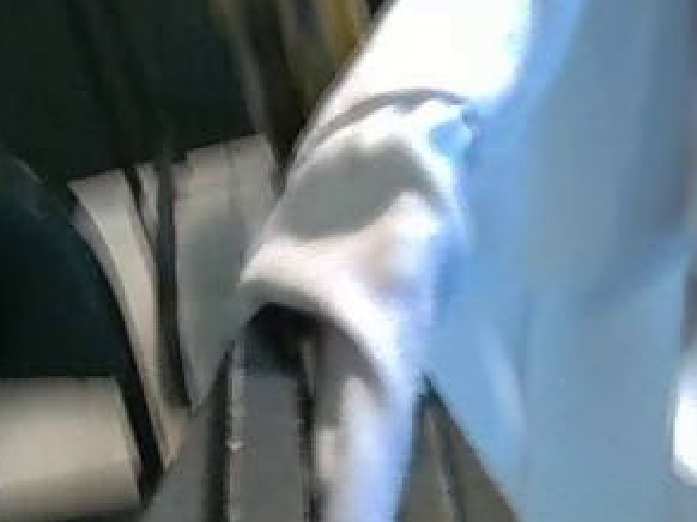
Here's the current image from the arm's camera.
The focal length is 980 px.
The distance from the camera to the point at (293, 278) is 8.4 cm.
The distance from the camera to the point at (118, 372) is 59.5 cm.
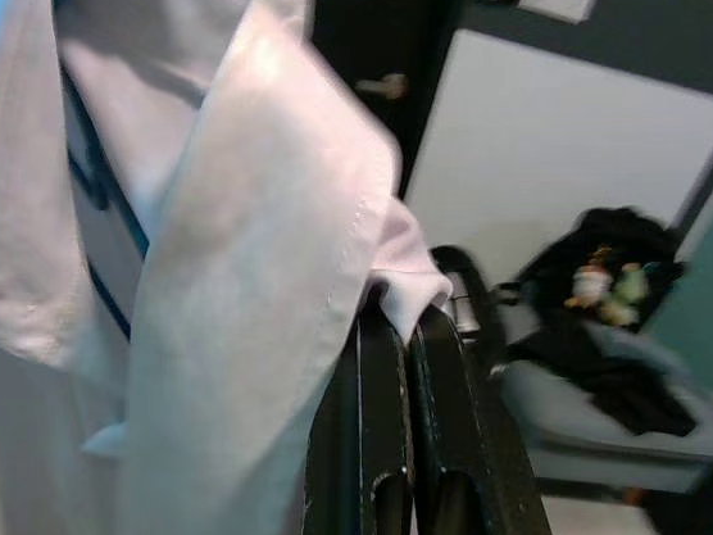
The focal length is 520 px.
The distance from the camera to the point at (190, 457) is 9.6 cm.
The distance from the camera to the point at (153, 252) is 9.9 cm.
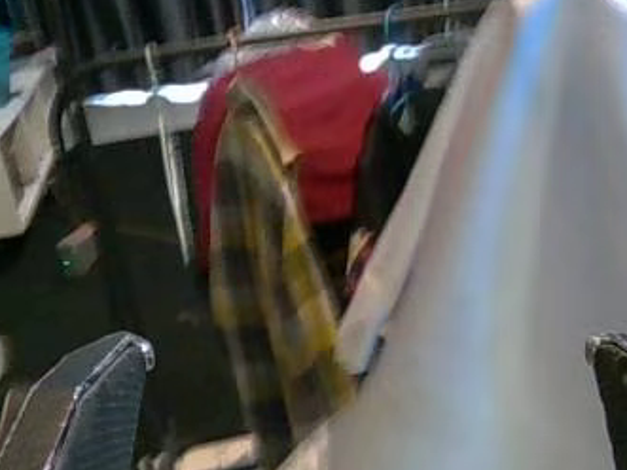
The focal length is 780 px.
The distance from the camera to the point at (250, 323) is 109.9 cm.
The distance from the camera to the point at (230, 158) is 101.7 cm.
